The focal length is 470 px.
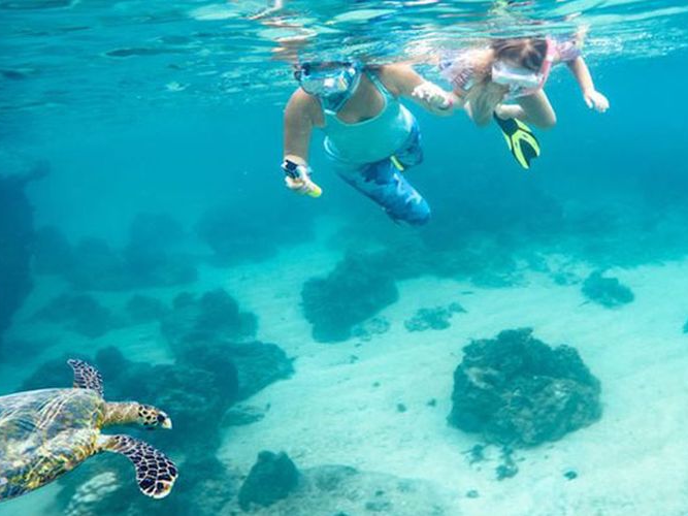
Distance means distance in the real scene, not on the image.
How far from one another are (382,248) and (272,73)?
9.81m

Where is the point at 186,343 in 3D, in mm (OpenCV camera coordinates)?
(-5669, 3055, 16850)

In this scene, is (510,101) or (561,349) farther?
(561,349)

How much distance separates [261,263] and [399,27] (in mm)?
18257

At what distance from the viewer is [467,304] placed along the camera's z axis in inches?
688

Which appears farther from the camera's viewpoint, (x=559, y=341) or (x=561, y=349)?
(x=559, y=341)

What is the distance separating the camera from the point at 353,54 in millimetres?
13546

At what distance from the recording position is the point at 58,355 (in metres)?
18.9

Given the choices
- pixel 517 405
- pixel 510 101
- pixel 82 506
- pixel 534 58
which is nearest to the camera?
pixel 534 58

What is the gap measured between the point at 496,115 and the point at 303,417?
28.8ft

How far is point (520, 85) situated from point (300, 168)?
8.91ft

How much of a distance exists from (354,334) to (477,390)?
6642 mm

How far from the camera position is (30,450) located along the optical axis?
5.09 metres

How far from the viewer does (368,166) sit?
23.0ft

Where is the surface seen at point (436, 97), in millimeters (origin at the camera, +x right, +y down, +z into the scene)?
(1028, -1777, 5194)

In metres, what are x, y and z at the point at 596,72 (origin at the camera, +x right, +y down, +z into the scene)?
(19.29, -14.14, 35.79)

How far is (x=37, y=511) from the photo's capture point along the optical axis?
10312mm

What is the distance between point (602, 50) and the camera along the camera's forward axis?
22830 millimetres

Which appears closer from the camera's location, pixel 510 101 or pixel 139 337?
pixel 510 101

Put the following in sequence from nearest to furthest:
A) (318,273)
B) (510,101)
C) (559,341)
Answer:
(510,101) < (559,341) < (318,273)

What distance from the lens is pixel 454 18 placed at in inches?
438

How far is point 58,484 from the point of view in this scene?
11140 millimetres

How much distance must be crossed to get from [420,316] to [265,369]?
585 cm
